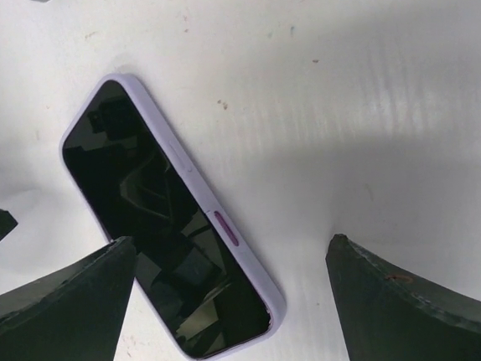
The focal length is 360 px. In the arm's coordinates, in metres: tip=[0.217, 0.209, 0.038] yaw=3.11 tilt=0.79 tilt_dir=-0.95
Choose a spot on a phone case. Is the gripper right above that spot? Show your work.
Phone case: at (153, 117)
Where the gripper would land: (262, 225)
Offset right in the image ≈ -0.057 m
Offset up in the image ≈ 0.048 m
Image right, in the arm's axes = (cos(yaw), sin(yaw)) = (cos(3.11), sin(3.11)) = (-1.000, 0.032)
Image up, in the arm's axes = (-sin(yaw), cos(yaw)) = (-0.032, -1.000)
Move = offset right * image right + offset up * image up = -0.057 * (-1.000, 0.032) + 0.048 * (-0.032, -1.000) = (0.055, -0.050) m
Goal = tip + move = (0.217, 0.209) + (0.055, -0.050) = (0.272, 0.159) m
Length of the move = sqrt(0.055^2 + (-0.050)^2) = 0.074 m
Lined up (within 0.02 m)? 0.074 >= 0.02, so no
